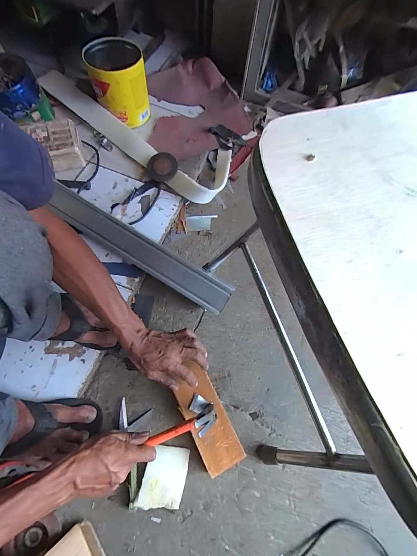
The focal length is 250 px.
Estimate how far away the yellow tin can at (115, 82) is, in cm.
72.3
